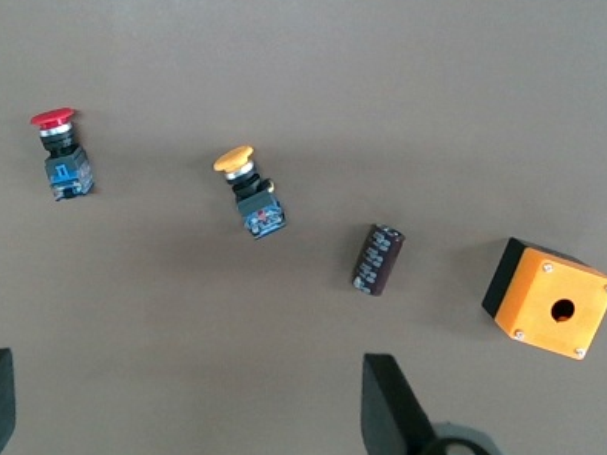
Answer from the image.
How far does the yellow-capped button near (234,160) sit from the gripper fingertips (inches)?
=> 14.4 inches
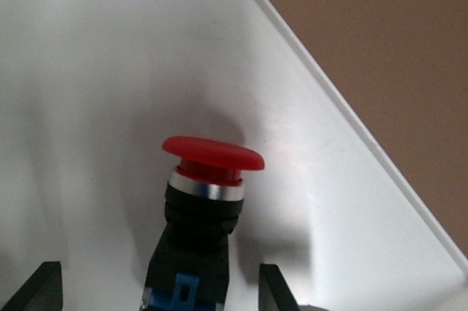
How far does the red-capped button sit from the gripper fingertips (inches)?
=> 2.8 inches
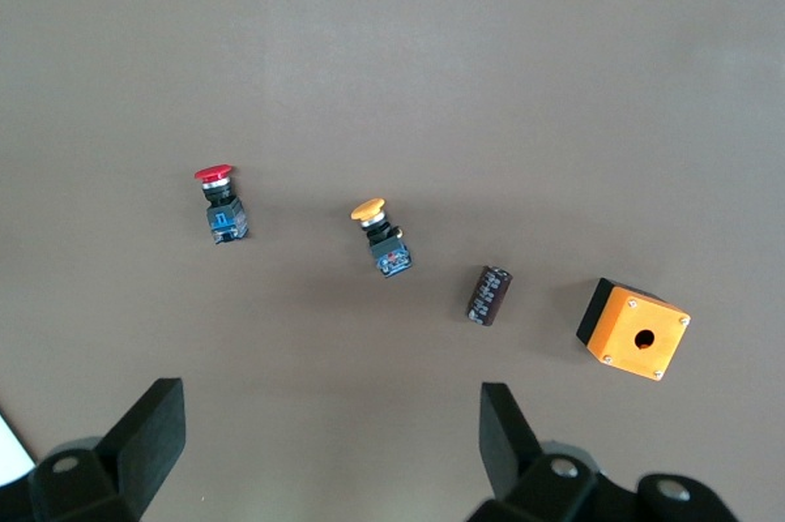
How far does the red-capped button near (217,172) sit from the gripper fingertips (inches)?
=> 15.6 inches
